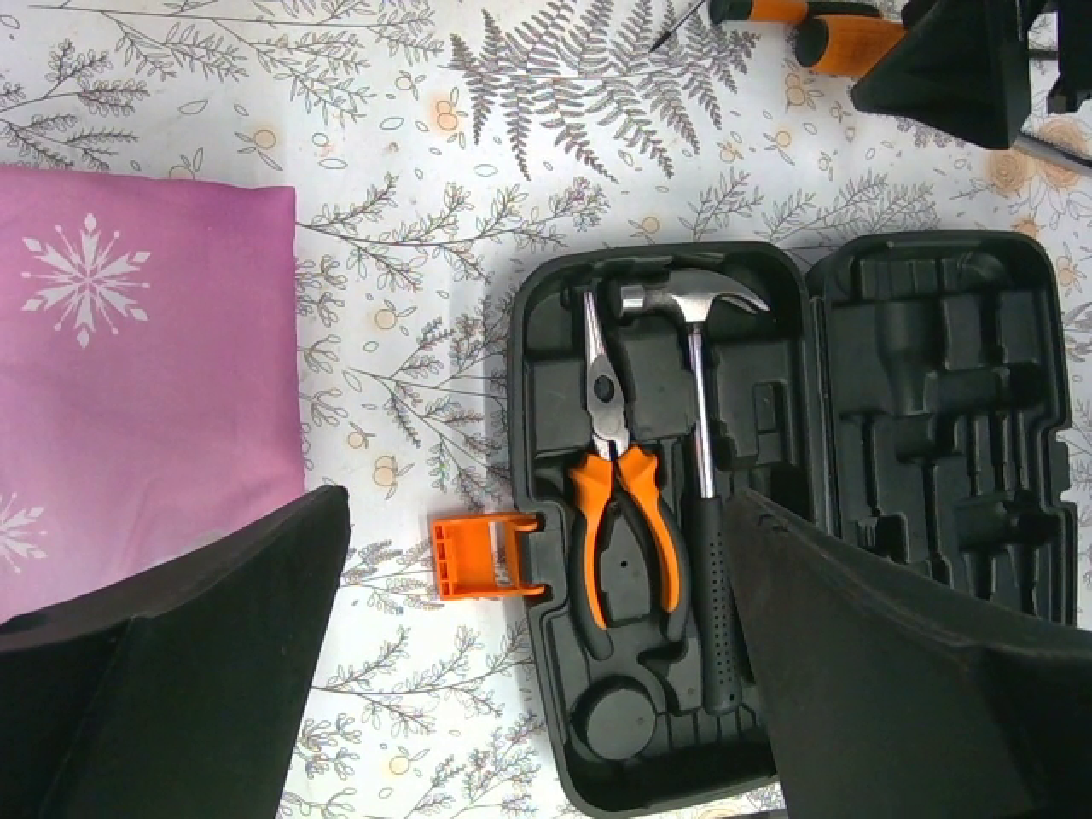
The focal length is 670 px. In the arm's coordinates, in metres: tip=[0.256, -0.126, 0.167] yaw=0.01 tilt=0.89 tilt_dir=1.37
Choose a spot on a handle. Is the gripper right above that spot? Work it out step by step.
Handle: pixel (714, 604)
Spot straight below the gripper: (450, 454)
Gap right in the image ≈ 0.121 m
Gap up in the image ≈ -0.071 m
Image right, in the arm's axes = (cos(yaw), sin(yaw)) = (cos(0.01), sin(0.01)) = (1.000, 0.010)
Image up, in the arm's axes = (-sin(yaw), cos(yaw)) = (-0.010, 1.000)
Move = gap right * image right + gap up * image up = 0.121 * (1.000, 0.010) + (-0.071) * (-0.010, 1.000) = (0.122, -0.070) m
Target = tip + move = (0.256, -0.126) + (0.122, -0.070) = (0.378, -0.196) m
Length of the move = sqrt(0.122^2 + (-0.070)^2) = 0.141 m
Lined up (within 0.02 m)? 0.141 >= 0.02, so no
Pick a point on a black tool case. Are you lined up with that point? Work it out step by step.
Black tool case: pixel (893, 401)
Spot straight below the gripper: (450, 454)
Gap right in the image ≈ 0.226 m
Gap up in the image ≈ 0.025 m
Image right, in the arm's axes = (cos(yaw), sin(yaw)) = (cos(0.01), sin(0.01)) = (1.000, 0.010)
Image up, in the arm's axes = (-sin(yaw), cos(yaw)) = (-0.010, 1.000)
Move = gap right * image right + gap up * image up = 0.226 * (1.000, 0.010) + 0.025 * (-0.010, 1.000) = (0.226, 0.027) m
Target = tip + move = (0.256, -0.126) + (0.226, 0.027) = (0.482, -0.099) m
Length of the move = sqrt(0.226^2 + 0.027^2) = 0.228 m
Lined up (within 0.02 m)? 0.228 >= 0.02, so no
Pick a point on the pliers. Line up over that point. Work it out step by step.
Pliers: pixel (604, 400)
Spot straight below the gripper: (450, 454)
Gap right in the image ≈ 0.065 m
Gap up in the image ≈ 0.024 m
Image right, in the arm's axes = (cos(yaw), sin(yaw)) = (cos(0.01), sin(0.01)) = (1.000, 0.010)
Image up, in the arm's axes = (-sin(yaw), cos(yaw)) = (-0.010, 1.000)
Move = gap right * image right + gap up * image up = 0.065 * (1.000, 0.010) + 0.024 * (-0.010, 1.000) = (0.065, 0.025) m
Target = tip + move = (0.256, -0.126) + (0.065, 0.025) = (0.321, -0.101) m
Length of the move = sqrt(0.065^2 + 0.025^2) = 0.070 m
Already lined up (within 0.02 m)? 0.070 >= 0.02, so no
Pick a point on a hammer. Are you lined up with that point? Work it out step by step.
Hammer: pixel (688, 297)
Spot straight below the gripper: (450, 454)
Gap right in the image ≈ 0.104 m
Gap up in the image ≈ 0.071 m
Image right, in the arm's axes = (cos(yaw), sin(yaw)) = (cos(0.01), sin(0.01)) = (1.000, 0.010)
Image up, in the arm's axes = (-sin(yaw), cos(yaw)) = (-0.010, 1.000)
Move = gap right * image right + gap up * image up = 0.104 * (1.000, 0.010) + 0.071 * (-0.010, 1.000) = (0.103, 0.072) m
Target = tip + move = (0.256, -0.126) + (0.103, 0.072) = (0.359, -0.054) m
Length of the move = sqrt(0.103^2 + 0.072^2) = 0.126 m
Lined up (within 0.02 m)? 0.126 >= 0.02, so no
